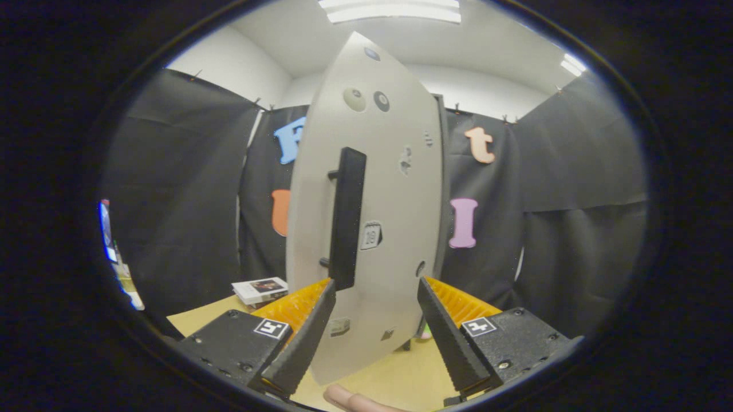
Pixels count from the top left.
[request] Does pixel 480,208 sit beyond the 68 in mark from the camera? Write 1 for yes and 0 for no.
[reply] 0
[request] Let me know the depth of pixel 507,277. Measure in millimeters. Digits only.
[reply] 702
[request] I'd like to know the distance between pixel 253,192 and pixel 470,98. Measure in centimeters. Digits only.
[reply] 151.3
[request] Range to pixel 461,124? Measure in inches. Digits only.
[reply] 29.0
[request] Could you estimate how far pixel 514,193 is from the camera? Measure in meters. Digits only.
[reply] 0.704
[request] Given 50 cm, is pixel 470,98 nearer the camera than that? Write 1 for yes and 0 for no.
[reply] 0
